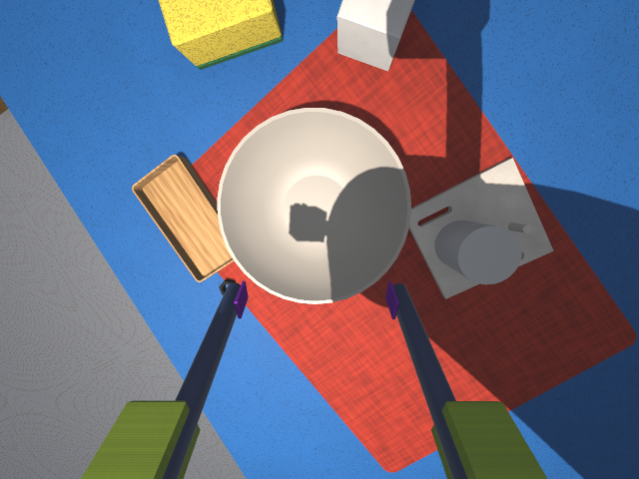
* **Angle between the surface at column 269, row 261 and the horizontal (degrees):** 54
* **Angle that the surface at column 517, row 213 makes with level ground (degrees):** 0
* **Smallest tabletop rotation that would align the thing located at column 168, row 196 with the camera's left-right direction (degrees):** 57
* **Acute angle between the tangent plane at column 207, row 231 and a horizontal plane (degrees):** 0
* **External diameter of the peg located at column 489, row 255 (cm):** 5
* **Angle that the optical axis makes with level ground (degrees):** 80
